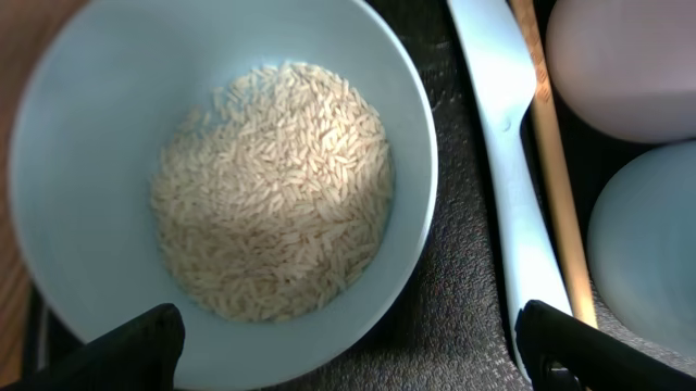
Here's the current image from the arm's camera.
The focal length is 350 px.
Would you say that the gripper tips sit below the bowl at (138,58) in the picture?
yes

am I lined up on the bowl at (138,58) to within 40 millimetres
no

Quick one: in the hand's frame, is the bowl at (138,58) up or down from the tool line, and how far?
62 millimetres up

